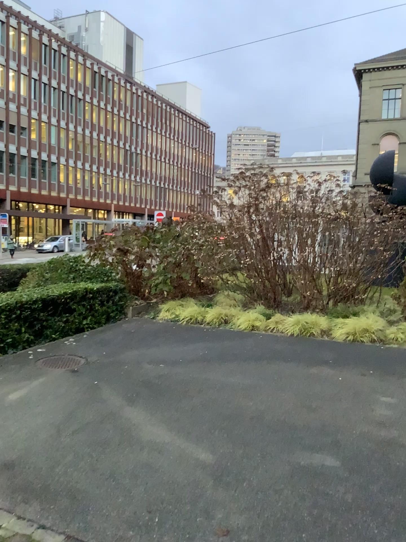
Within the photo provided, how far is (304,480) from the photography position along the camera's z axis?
3004 millimetres

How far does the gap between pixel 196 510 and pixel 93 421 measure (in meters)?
1.59

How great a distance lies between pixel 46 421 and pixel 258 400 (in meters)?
2.00

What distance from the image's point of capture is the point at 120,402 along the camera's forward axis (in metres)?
4.41

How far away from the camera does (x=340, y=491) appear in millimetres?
2889

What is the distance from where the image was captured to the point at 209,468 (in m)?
3.16

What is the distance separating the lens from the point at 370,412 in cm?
420

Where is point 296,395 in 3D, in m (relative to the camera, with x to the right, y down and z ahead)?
(0.96, 1.34, 4.61)

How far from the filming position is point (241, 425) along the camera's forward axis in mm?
3895

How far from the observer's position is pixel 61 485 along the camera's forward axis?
2904 mm

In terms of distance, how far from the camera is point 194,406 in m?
4.33

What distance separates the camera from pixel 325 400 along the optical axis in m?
4.50

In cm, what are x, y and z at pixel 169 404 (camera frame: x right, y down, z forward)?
(-32, 135, 438)

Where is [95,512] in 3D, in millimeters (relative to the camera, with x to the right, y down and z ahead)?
(-621, 1434, 2611)
